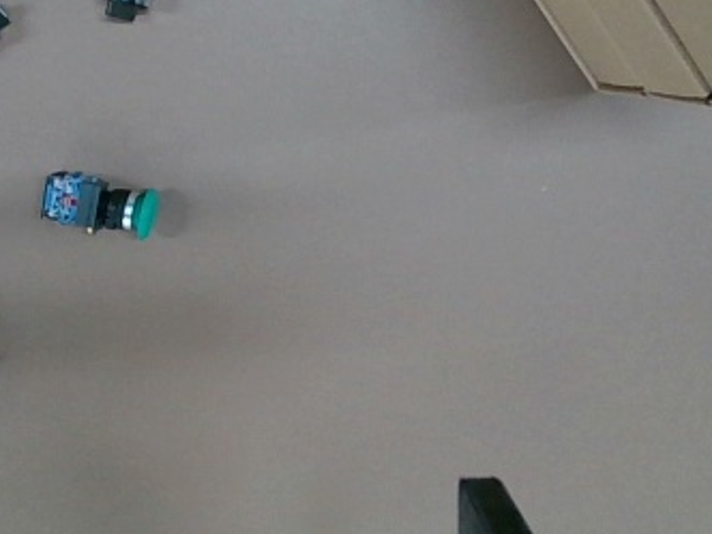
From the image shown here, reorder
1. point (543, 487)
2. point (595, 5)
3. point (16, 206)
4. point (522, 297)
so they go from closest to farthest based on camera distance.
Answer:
1. point (595, 5)
2. point (16, 206)
3. point (522, 297)
4. point (543, 487)

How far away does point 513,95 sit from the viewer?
2.018ft

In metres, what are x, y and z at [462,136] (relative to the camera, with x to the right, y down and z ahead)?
(0.078, -0.098, 0.620)

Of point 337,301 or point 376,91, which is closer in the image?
point 376,91

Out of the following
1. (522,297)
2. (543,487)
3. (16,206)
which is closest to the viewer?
(16,206)

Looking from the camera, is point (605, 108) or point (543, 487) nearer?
point (605, 108)

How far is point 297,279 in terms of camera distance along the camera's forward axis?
2.094 ft

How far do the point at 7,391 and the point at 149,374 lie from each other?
0.113 metres

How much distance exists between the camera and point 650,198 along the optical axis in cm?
64.5

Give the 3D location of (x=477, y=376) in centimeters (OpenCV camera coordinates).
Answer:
(9.3, 8.4, 67.2)

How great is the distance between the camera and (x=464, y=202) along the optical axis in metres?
0.634

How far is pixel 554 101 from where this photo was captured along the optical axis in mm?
619

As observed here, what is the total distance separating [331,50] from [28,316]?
308 mm

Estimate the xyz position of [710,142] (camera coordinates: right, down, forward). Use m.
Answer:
(0.262, -0.094, 0.637)

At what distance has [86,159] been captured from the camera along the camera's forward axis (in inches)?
23.52

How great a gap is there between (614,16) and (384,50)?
0.557 ft

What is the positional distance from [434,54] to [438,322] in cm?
20.5

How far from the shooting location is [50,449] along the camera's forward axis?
2.154ft

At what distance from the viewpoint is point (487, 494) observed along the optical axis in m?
0.146

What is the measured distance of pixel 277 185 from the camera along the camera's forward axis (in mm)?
617

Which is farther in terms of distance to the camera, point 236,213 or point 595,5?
point 236,213

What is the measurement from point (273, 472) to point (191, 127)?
284mm

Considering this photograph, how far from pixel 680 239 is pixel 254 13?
0.364m
